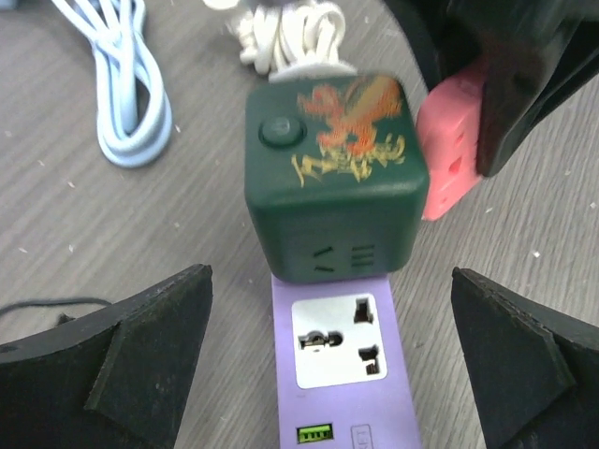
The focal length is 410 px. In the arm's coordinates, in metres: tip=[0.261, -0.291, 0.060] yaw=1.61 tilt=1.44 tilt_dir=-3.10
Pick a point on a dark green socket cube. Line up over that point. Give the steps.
Dark green socket cube: pixel (337, 178)
Going straight down, the gripper lands at: (331, 275)
Gap right in the picture ≈ 0.002 m
Gap up in the picture ≈ 0.011 m
Picture right, in the arm's axes = (cos(yaw), sin(yaw)) = (cos(1.61), sin(1.61)) = (-0.039, 0.999)
Picture up, in the arm's axes = (-sin(yaw), cos(yaw)) = (-0.999, -0.039)
Move = gap right · picture right + gap up · picture up = 0.002 · (-0.039, 0.999) + 0.011 · (-0.999, -0.039) = (-0.011, 0.002) m
Target = tip + move = (0.261, -0.291) + (-0.011, 0.002) = (0.250, -0.289) m
Length of the move = √((-0.011)² + 0.002²) = 0.011 m
Already lined up (within 0.02 m)? 0.011 < 0.02, so yes
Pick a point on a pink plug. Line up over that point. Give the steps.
Pink plug: pixel (450, 112)
Going straight down, the gripper lands at: (331, 275)
Gap right in the picture ≈ 0.042 m
Gap up in the picture ≈ 0.043 m
Picture right, in the arm's axes = (cos(yaw), sin(yaw)) = (cos(1.61), sin(1.61)) = (-0.039, 0.999)
Picture up, in the arm's axes = (-sin(yaw), cos(yaw)) = (-0.999, -0.039)
Move = gap right · picture right + gap up · picture up = 0.042 · (-0.039, 0.999) + 0.043 · (-0.999, -0.039) = (-0.045, 0.040) m
Target = tip + move = (0.261, -0.291) + (-0.045, 0.040) = (0.216, -0.251) m
Length of the move = √((-0.045)² + 0.040²) = 0.060 m
Already lined up (within 0.02 m)? 0.060 ≥ 0.02, so no
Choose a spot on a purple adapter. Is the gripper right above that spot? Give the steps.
Purple adapter: pixel (345, 399)
Going straight down, the gripper lands at: (331, 275)
Gap right in the picture ≈ 0.004 m
Gap up in the picture ≈ -0.040 m
Picture right, in the arm's axes = (cos(yaw), sin(yaw)) = (cos(1.61), sin(1.61)) = (-0.039, 0.999)
Picture up, in the arm's axes = (-sin(yaw), cos(yaw)) = (-0.999, -0.039)
Move = gap right · picture right + gap up · picture up = 0.004 · (-0.039, 0.999) + (-0.040) · (-0.999, -0.039) = (0.040, 0.006) m
Target = tip + move = (0.261, -0.291) + (0.040, 0.006) = (0.301, -0.285) m
Length of the move = √(0.040² + 0.006²) = 0.040 m
Lined up (within 0.02 m)? 0.040 ≥ 0.02, so no
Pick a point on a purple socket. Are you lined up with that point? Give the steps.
Purple socket: pixel (367, 412)
Going straight down, the gripper lands at: (331, 275)
Gap right in the picture ≈ 0.012 m
Gap up in the picture ≈ -0.045 m
Picture right, in the arm's axes = (cos(yaw), sin(yaw)) = (cos(1.61), sin(1.61)) = (-0.039, 0.999)
Picture up, in the arm's axes = (-sin(yaw), cos(yaw)) = (-0.999, -0.039)
Move = gap right · picture right + gap up · picture up = 0.012 · (-0.039, 0.999) + (-0.045) · (-0.999, -0.039) = (0.044, 0.014) m
Target = tip + move = (0.261, -0.291) + (0.044, 0.014) = (0.305, -0.277) m
Length of the move = √(0.044² + 0.014²) = 0.046 m
Lined up (within 0.02 m)? 0.046 ≥ 0.02, so no
